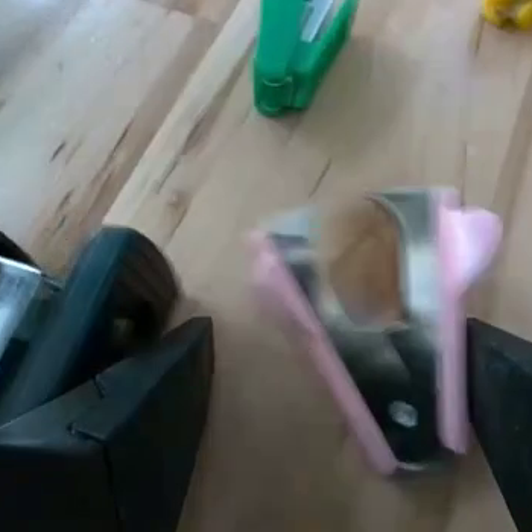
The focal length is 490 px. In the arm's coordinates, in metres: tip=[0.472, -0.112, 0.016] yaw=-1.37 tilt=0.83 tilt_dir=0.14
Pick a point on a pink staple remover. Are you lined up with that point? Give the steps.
Pink staple remover: pixel (385, 333)
Spot straight below the gripper: (333, 348)
Error right in the picture ~ 0.009 m
Error up in the picture ~ 0.001 m
Picture right, in the arm's axes = (cos(yaw), sin(yaw)) = (cos(-1.37), sin(-1.37)) = (0.199, -0.980)
Picture up, in the arm's axes = (-sin(yaw), cos(yaw)) = (0.980, 0.199)
Move = error right * picture right + error up * picture up = 0.009 * (0.199, -0.980) + 0.001 * (0.980, 0.199) = (0.003, -0.009) m
Goal = tip + move = (0.472, -0.112) + (0.003, -0.009) = (0.475, -0.121) m
Distance to move = sqrt(0.003**2 + (-0.009)**2) = 0.009 m
Lined up (within 0.02 m)? 0.009 < 0.02, so yes
